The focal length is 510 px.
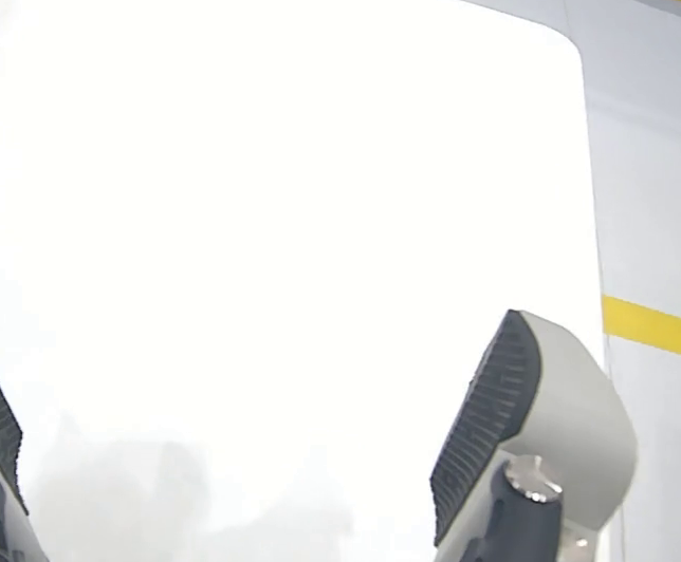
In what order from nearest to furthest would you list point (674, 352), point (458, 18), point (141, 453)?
1. point (141, 453)
2. point (458, 18)
3. point (674, 352)

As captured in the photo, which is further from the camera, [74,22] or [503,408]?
[74,22]

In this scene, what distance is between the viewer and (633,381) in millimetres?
1095

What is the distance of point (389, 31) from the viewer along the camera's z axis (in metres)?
0.383

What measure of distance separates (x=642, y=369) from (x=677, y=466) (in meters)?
0.192

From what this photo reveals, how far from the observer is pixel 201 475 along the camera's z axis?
0.203 m

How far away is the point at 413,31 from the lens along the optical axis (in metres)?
0.390

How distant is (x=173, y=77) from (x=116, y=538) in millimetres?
263

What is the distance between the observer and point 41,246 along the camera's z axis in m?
0.236

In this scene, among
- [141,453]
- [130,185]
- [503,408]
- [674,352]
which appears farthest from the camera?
[674,352]

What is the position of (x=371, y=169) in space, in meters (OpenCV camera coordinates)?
(0.017, -0.063, 0.310)

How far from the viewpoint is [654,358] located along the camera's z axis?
3.737 ft

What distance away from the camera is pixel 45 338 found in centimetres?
21.4

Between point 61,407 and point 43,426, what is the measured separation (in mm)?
10

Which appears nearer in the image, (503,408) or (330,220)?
(503,408)

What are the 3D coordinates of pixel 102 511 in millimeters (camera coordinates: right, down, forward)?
(-94, 93, 187)

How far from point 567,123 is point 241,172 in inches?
9.26

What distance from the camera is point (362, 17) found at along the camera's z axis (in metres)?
0.385

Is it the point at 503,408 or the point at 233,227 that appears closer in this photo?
the point at 503,408

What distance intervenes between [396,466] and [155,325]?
12.5 cm

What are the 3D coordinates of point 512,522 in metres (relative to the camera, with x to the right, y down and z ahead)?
(0.024, 0.034, 0.074)

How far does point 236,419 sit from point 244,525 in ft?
0.139

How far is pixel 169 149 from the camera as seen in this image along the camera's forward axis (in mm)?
283
